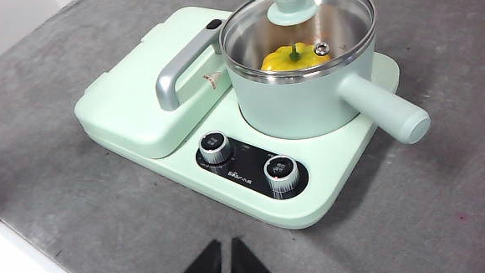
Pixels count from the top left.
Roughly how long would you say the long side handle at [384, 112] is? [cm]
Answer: 8.6cm
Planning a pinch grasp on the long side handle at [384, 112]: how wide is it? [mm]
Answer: 28mm
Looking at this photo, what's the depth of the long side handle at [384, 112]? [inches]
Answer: 12.8in
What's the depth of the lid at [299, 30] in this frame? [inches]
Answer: 15.0in
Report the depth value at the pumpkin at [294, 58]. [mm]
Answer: 398mm
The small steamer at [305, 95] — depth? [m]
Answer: 0.359m
